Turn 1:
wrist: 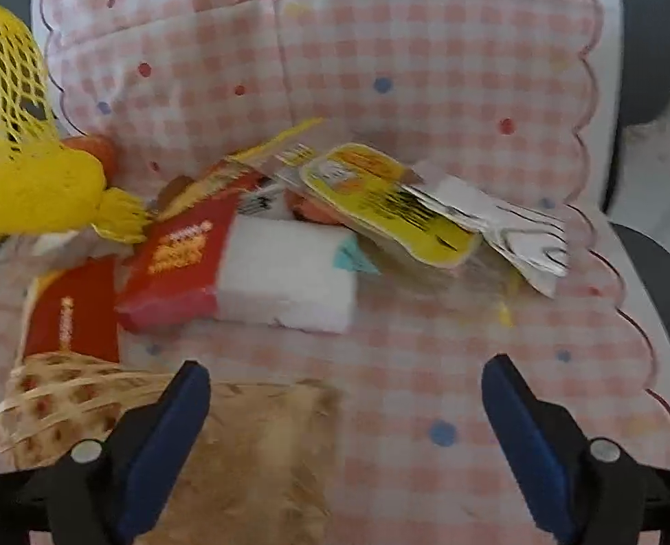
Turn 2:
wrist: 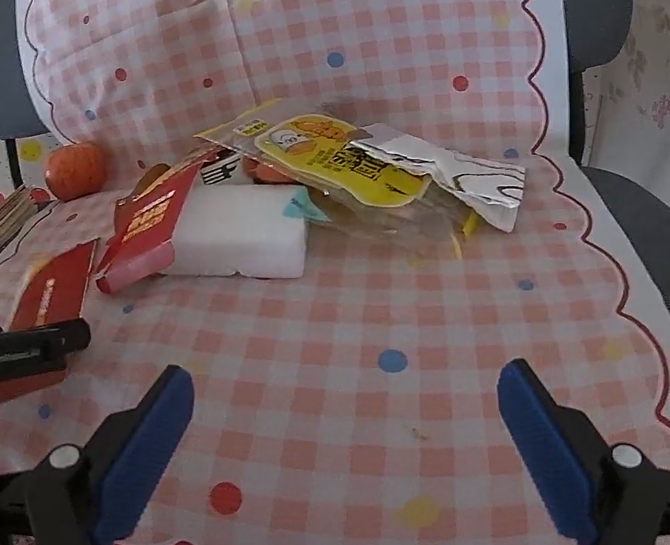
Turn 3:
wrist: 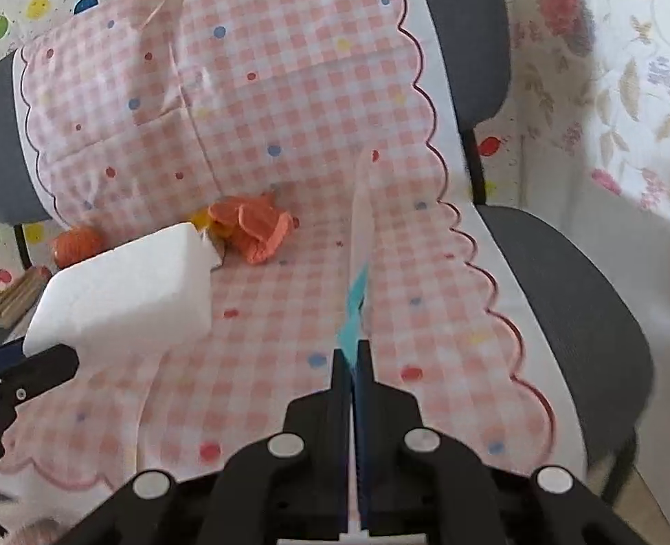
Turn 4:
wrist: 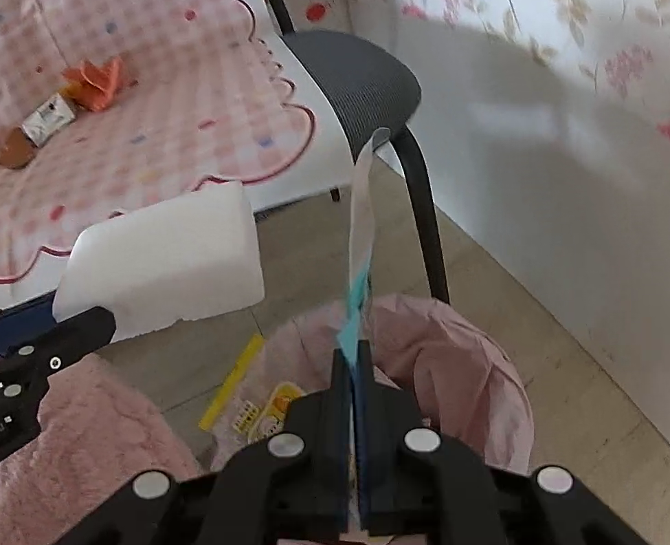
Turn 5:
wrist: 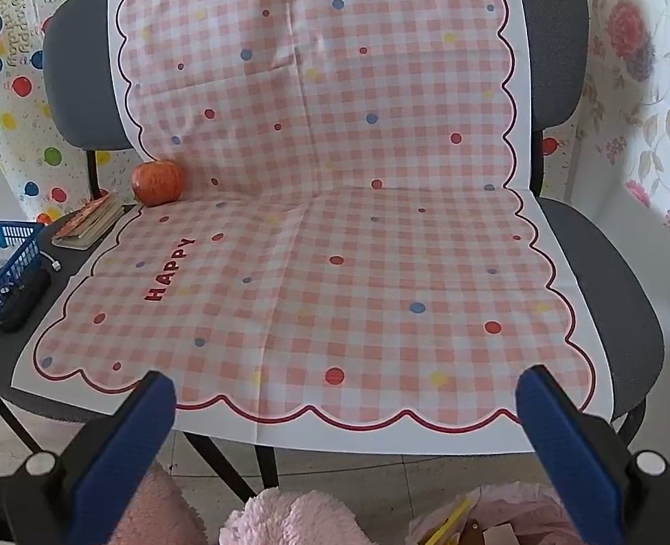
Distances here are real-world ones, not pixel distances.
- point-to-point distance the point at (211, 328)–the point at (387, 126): 34.6 cm
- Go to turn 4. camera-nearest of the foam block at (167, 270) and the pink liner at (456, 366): the foam block
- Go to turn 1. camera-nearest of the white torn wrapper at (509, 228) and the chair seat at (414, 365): the chair seat
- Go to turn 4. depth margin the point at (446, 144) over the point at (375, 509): 67.9 cm
